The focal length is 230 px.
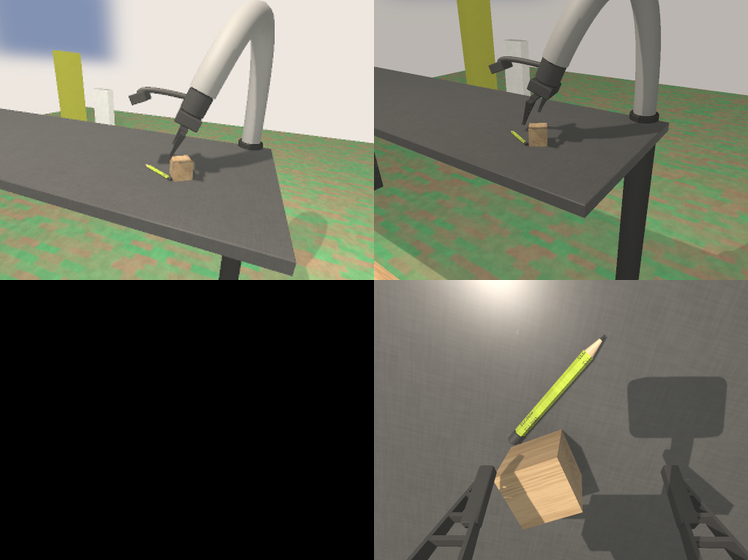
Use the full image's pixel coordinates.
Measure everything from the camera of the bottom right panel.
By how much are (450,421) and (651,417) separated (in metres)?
0.163

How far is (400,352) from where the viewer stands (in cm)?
17.8

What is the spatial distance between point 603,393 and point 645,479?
8.8 centimetres

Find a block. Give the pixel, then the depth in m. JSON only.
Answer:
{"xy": [541, 481], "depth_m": 0.153}

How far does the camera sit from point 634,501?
209 millimetres

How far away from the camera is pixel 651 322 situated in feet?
0.517

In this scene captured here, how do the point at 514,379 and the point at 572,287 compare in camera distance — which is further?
the point at 514,379

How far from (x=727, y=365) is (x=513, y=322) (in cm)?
15.6

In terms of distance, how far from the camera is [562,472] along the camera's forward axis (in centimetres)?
14.9

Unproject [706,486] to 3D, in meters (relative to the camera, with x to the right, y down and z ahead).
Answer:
(0.129, 0.059, 0.199)

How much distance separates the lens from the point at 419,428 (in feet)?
0.651

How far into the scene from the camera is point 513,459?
171 millimetres

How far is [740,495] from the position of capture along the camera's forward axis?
0.655 ft

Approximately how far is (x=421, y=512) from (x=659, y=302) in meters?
0.274

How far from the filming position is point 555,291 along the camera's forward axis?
0.512 feet

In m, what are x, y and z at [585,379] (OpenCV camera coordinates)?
(0.019, -0.031, 0.174)

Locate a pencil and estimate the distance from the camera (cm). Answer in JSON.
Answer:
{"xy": [555, 391], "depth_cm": 17.1}
